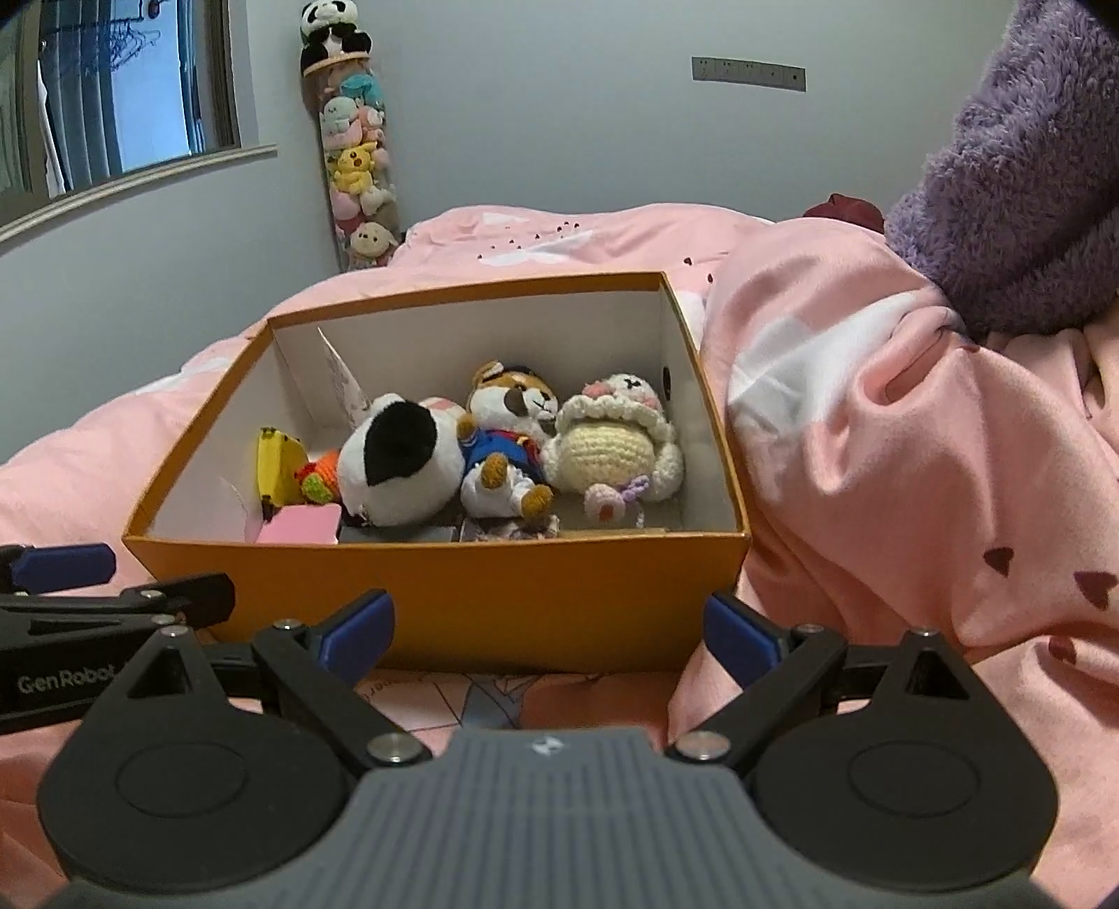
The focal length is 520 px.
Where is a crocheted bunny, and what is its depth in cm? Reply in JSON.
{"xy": [615, 452], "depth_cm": 26.5}
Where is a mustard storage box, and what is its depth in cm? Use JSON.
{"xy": [580, 600], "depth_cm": 19.5}
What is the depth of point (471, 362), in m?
0.366
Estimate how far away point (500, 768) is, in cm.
5.2
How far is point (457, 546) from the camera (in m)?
0.179
